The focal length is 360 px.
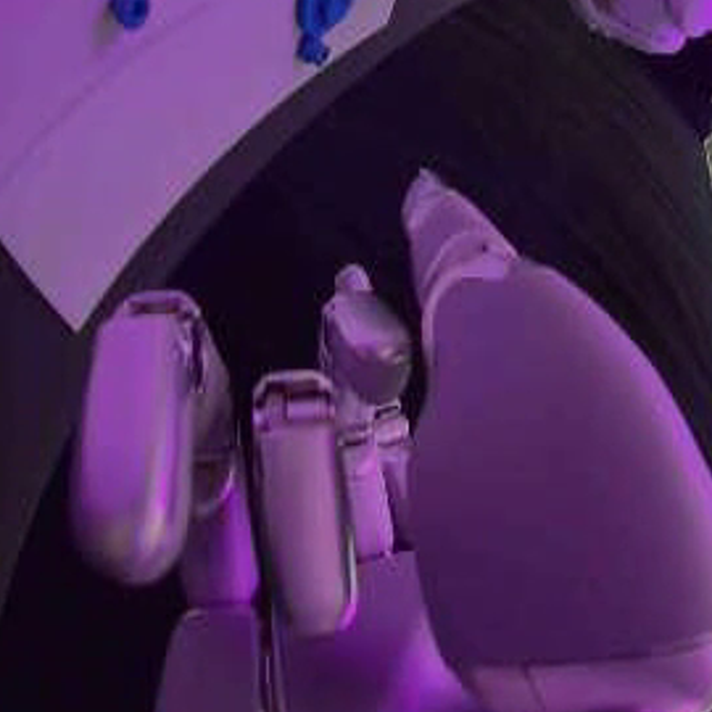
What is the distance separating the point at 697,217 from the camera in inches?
46.10

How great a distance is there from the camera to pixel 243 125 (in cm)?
25.8

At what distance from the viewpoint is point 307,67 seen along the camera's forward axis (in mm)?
281

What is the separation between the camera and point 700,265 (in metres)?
1.057

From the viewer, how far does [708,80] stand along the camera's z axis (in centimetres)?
140.6

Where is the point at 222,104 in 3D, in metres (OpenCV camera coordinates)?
(-0.099, -0.135, 0.220)

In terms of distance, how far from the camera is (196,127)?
0.212 meters

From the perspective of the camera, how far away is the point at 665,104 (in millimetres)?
1484

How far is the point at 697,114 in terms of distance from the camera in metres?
1.584

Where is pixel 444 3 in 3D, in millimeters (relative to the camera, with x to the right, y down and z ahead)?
(115, -459, 458)

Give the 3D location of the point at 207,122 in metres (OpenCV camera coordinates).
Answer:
(-0.107, -0.122, 0.218)

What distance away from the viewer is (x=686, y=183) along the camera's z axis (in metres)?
1.238
